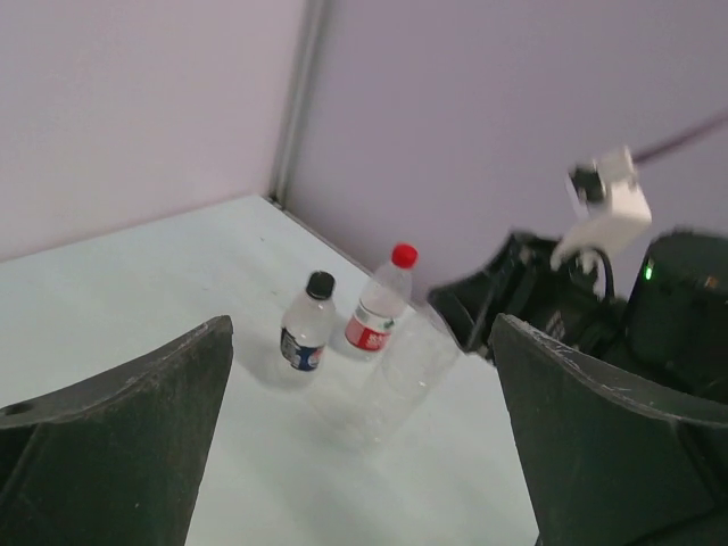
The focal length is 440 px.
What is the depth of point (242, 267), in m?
0.703
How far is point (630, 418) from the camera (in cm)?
7.2
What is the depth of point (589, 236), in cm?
28.2
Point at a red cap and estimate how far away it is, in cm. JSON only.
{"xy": [405, 253], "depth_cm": 54.2}
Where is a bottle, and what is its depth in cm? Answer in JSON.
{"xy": [385, 296], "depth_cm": 56.4}
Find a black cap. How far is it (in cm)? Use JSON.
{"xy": [320, 289], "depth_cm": 48.2}
